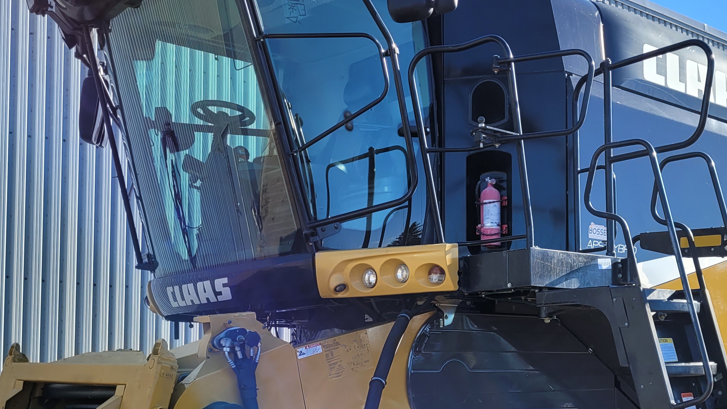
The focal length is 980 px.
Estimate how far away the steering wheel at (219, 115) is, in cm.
560.0
